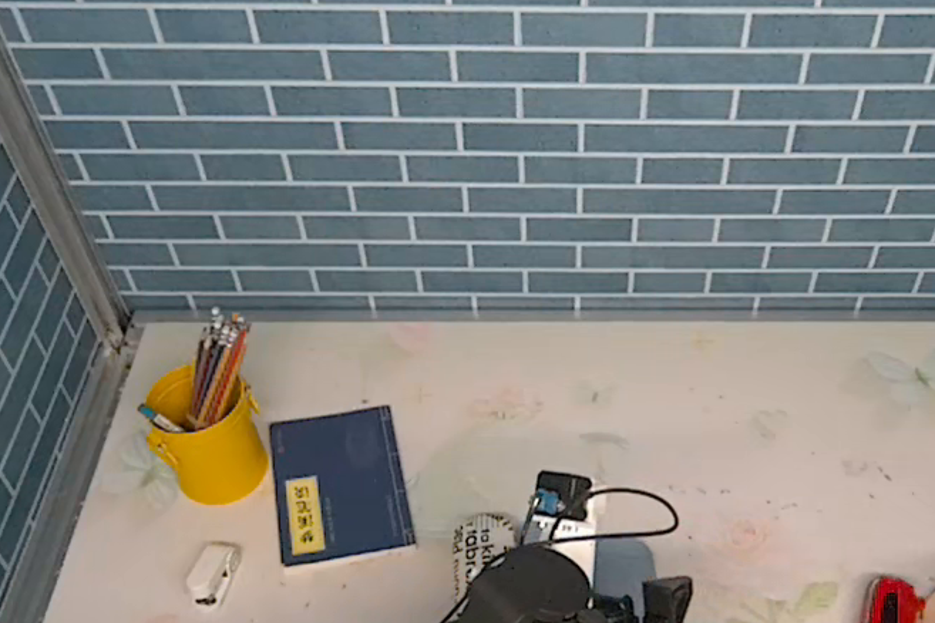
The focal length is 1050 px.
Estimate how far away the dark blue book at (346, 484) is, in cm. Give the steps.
Edge pixels: (279, 492), (412, 477)
Physical size: about 13.3 cm
Size in the image = sqrt((412 - 279)^2 + (492 - 477)^2) = 134 px
Distance from the camera = focal length * physical size / size in the image = 1050 * 13.3 / 134 = 104.2 cm
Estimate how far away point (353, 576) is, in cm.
101.0
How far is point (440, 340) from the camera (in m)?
1.220
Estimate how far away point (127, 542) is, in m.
1.042
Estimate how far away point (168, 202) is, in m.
1.140
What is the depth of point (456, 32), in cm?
98.5
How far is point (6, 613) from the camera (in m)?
1.038
